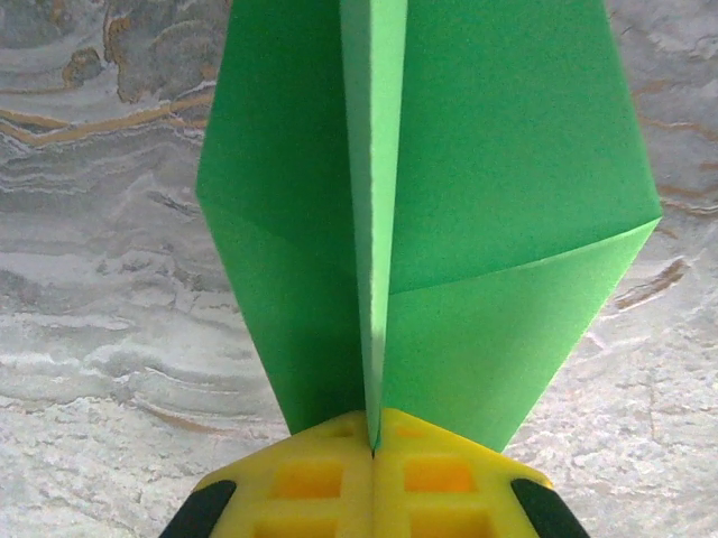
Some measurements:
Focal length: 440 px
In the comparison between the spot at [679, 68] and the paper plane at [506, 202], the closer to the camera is the paper plane at [506, 202].
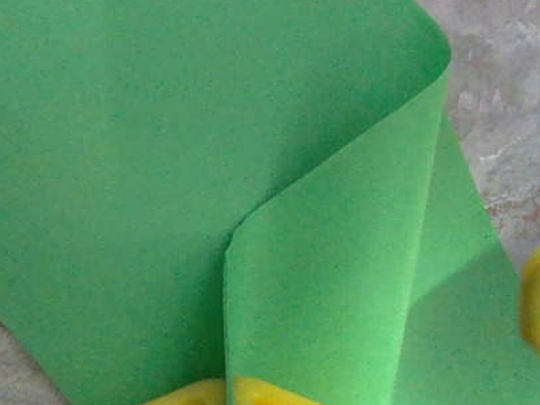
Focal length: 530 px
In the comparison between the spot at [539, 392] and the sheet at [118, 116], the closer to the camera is the sheet at [118, 116].
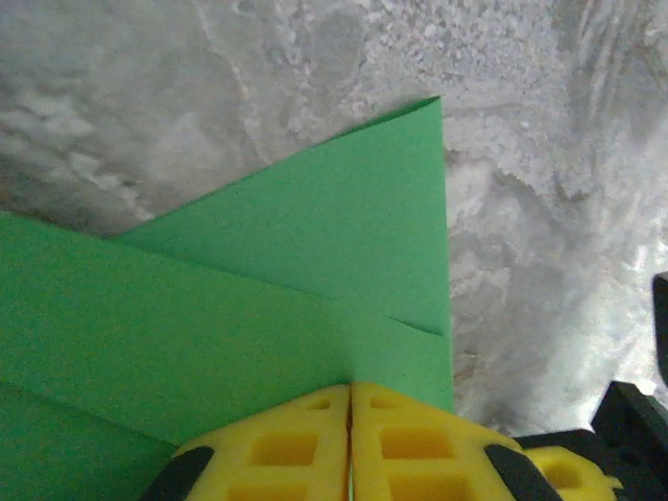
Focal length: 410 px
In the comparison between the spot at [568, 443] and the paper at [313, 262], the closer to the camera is the paper at [313, 262].
